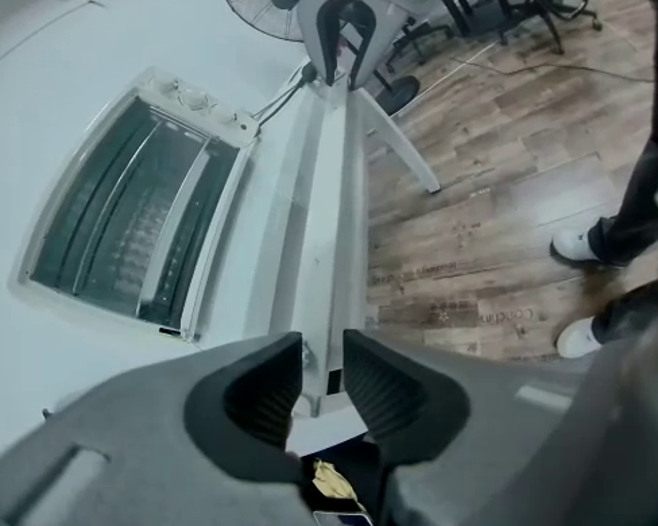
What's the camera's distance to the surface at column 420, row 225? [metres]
0.914 metres
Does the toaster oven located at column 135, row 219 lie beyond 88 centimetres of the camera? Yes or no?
no
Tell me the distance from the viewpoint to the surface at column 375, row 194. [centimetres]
117.1 centimetres
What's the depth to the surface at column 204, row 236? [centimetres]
28.7 centimetres
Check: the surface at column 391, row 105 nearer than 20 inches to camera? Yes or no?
no
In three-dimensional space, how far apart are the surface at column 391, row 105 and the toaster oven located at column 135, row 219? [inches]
62.8 inches
